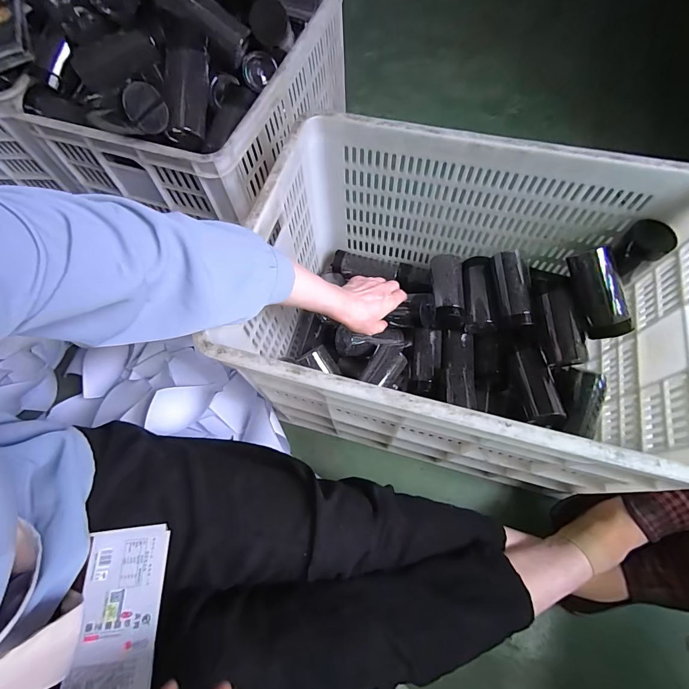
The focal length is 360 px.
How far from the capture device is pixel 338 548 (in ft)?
1.28

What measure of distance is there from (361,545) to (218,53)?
2.470ft

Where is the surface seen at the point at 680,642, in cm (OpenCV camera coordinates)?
(50.5, 44.8, 53.6)

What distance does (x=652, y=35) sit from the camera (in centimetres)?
116.6

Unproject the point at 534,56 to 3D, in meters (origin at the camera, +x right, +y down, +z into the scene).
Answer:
(0.709, -1.076, 1.334)

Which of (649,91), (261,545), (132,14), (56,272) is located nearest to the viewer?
(56,272)

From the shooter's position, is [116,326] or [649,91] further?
[649,91]

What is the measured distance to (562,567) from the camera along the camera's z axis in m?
0.45

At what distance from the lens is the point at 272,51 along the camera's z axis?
0.61m

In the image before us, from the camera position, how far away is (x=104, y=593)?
1.147 ft

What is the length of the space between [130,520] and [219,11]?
73.3cm

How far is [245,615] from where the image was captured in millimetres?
363

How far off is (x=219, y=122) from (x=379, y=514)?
2.089 ft

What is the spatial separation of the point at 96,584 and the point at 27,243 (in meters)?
0.33

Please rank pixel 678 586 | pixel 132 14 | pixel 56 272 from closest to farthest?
pixel 56 272
pixel 678 586
pixel 132 14

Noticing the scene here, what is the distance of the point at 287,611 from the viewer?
1.212 ft

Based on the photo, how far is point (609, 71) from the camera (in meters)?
1.28

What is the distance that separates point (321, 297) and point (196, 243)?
0.608ft

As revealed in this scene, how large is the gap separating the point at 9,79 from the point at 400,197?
0.68 meters

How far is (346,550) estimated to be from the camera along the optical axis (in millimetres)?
392

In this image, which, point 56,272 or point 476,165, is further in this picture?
point 476,165

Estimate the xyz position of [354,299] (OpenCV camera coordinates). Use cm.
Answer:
(1.5, -6.7, 52.5)

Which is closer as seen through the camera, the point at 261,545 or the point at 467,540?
the point at 261,545
